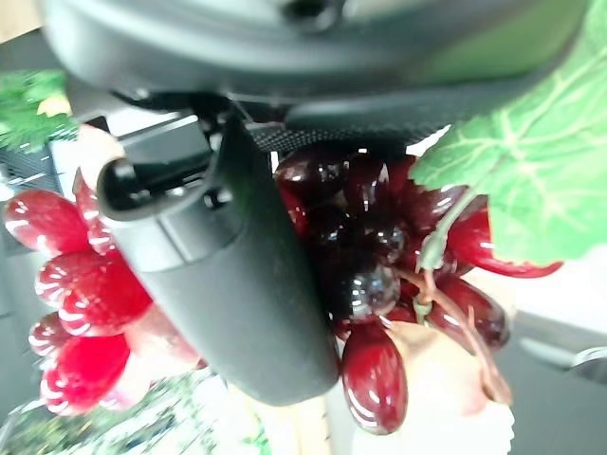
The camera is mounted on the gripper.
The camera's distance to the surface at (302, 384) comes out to 86 mm.
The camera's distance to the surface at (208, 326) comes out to 63 mm.
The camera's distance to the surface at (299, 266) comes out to 73 mm.
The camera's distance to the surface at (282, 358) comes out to 76 mm.
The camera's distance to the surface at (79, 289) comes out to 85 mm.
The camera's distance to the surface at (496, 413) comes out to 99 mm.
